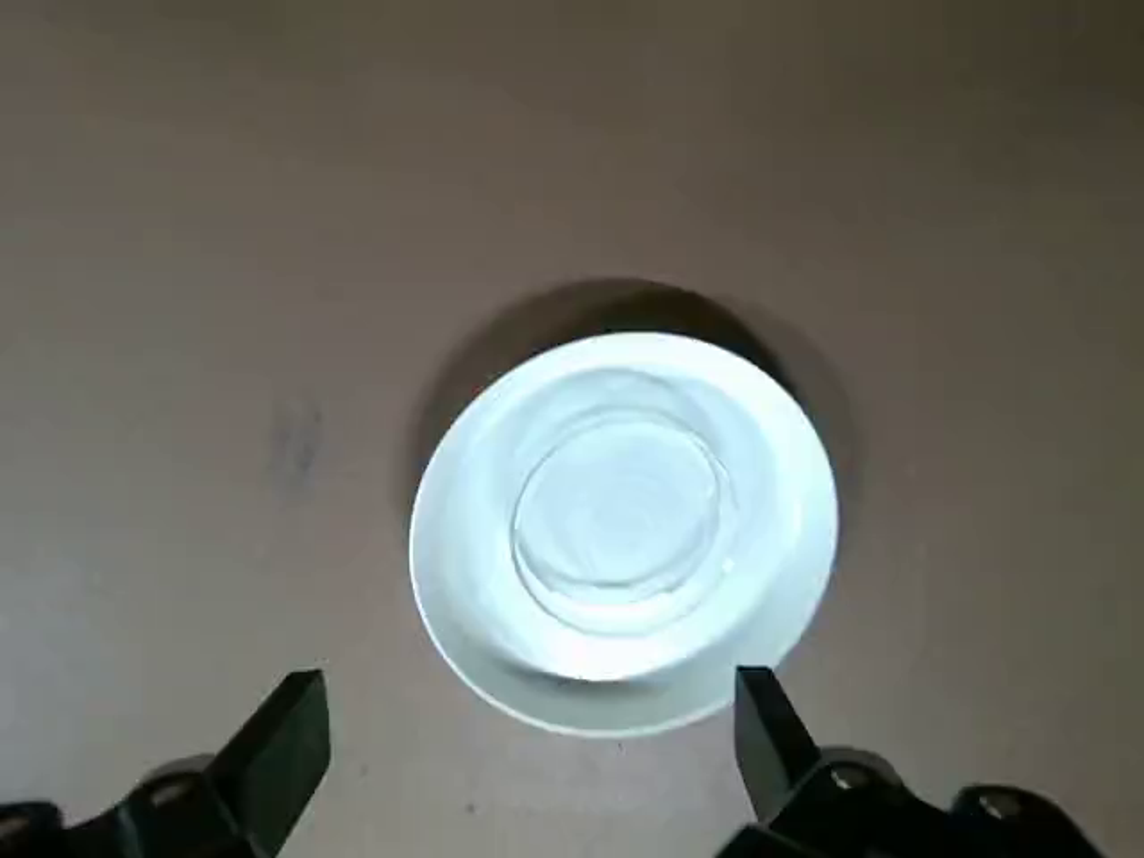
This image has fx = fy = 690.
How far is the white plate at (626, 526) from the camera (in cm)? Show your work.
True size ≈ 18.5 cm
Edges: (412, 534), (835, 534)
Size in the image = 835 - 412 = 423 px
Distance from the camera = focal length · true size / size in the image = 690 · 18.5 / 423 = 30.2 cm
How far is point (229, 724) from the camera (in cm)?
31.4
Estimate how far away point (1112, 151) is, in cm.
29.6
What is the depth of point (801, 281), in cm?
29.4
